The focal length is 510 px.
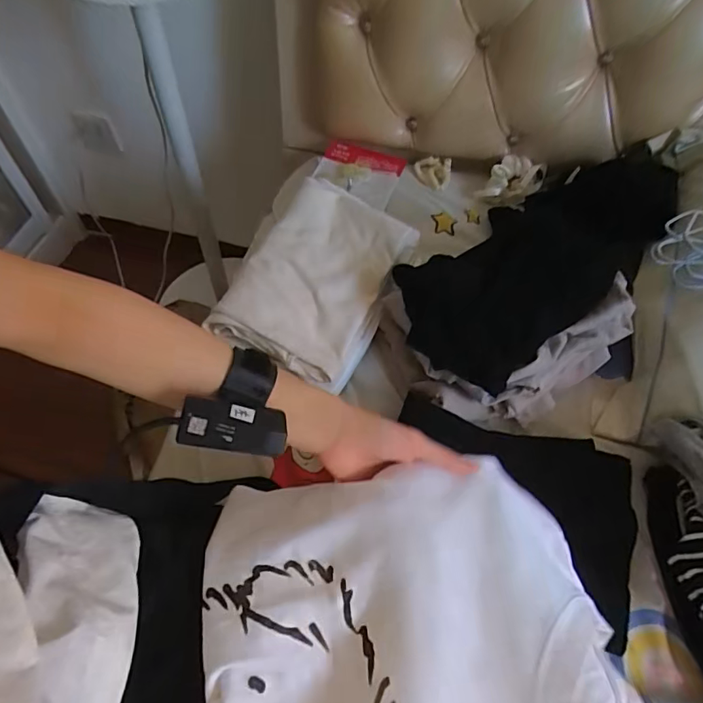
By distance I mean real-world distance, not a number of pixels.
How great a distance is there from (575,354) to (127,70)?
78.9cm

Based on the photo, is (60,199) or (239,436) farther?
(60,199)

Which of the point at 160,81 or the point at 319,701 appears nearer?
the point at 319,701

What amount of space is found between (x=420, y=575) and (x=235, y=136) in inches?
29.61

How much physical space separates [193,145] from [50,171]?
45.5cm

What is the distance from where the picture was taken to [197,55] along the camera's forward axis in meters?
0.670

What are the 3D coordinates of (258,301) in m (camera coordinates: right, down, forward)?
(-0.099, -0.053, 0.540)

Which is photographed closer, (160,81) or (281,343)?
(281,343)

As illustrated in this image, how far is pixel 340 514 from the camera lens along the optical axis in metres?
0.379

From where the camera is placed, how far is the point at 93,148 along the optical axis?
3.436 feet

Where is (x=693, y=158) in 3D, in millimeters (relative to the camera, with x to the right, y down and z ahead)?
(447, -252, 660)

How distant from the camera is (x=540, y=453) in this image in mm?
559

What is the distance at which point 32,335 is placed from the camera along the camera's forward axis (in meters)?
0.295

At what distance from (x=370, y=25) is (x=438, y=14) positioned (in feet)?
0.372

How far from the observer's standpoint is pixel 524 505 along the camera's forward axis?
0.420 metres

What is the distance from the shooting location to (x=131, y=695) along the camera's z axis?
33.3 centimetres

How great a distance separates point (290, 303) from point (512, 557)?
0.328m

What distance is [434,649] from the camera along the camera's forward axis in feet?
1.064

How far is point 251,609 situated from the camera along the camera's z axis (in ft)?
1.119

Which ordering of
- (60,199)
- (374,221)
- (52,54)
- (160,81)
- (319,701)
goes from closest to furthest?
(319,701) < (374,221) < (160,81) < (52,54) < (60,199)

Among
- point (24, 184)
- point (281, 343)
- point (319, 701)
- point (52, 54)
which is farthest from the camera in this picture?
point (24, 184)

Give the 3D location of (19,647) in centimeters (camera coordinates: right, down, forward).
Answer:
(-18.2, 16.2, 27.6)

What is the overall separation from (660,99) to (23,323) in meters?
0.784
